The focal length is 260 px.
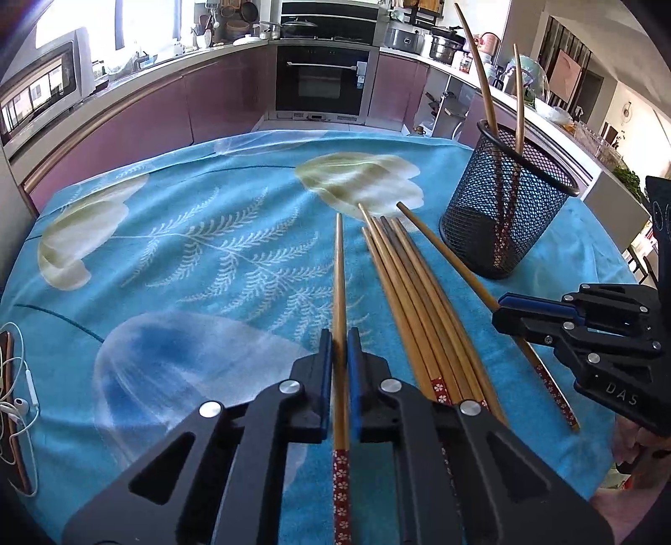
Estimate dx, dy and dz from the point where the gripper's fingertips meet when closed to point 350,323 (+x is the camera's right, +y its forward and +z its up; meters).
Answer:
(0.008, 0.015, 0.005)

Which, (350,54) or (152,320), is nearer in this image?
(152,320)

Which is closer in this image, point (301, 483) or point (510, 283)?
point (301, 483)

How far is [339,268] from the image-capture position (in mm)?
157

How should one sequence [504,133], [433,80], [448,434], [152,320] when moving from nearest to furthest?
[448,434] < [152,320] < [504,133] < [433,80]

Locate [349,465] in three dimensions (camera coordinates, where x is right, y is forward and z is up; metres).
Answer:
(0.005, 0.097, -0.093)

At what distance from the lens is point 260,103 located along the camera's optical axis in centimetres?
180.9

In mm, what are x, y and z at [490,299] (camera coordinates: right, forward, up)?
(93, 136, -18)

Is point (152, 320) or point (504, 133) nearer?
point (152, 320)

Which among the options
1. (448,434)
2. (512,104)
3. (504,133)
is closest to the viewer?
(448,434)

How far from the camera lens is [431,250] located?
0.189 metres

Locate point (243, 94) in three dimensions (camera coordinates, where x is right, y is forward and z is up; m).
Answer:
(-0.624, 1.329, 1.167)

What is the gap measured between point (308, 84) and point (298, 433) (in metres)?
2.385

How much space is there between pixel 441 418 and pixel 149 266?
0.191 m

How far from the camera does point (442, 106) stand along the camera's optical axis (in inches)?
52.68

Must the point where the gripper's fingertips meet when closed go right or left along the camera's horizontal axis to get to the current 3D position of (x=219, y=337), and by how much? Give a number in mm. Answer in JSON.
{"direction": "left", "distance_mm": 65}

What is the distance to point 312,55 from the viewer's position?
61.24 inches

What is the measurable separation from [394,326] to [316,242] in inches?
3.08

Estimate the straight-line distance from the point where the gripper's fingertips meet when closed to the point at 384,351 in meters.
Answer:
0.029

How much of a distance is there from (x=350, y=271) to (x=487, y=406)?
0.121 metres

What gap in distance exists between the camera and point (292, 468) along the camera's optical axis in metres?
0.093

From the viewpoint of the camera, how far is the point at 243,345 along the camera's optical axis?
0.128 m

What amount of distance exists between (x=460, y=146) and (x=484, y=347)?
295mm

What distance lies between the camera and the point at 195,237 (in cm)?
16.6

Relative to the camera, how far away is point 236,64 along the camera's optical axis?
106.3 cm

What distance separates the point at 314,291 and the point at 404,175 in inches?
6.67

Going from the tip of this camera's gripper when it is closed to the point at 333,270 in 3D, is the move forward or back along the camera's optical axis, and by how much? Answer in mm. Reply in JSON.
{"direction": "forward", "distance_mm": 36}
